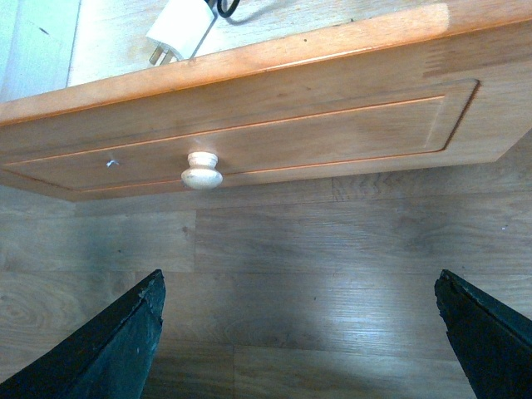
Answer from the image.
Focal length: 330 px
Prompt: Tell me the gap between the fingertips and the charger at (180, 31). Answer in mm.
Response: 254

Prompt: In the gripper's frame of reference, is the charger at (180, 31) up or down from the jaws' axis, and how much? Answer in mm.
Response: up 57

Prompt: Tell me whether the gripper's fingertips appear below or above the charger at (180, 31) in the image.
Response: below

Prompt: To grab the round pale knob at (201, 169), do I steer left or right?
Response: left

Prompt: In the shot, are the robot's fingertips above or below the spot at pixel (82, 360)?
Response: above

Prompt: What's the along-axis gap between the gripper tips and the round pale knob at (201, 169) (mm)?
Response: 104

